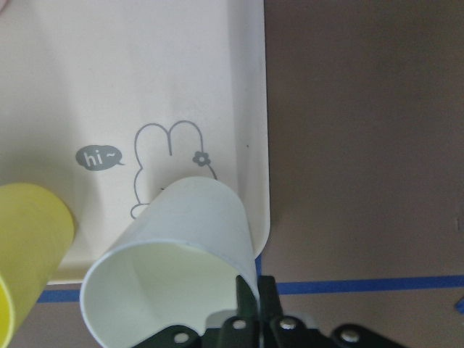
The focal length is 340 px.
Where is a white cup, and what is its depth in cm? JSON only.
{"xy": [171, 268], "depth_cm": 19.6}
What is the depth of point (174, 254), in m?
0.21
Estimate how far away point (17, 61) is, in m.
0.19
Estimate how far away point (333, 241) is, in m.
0.23
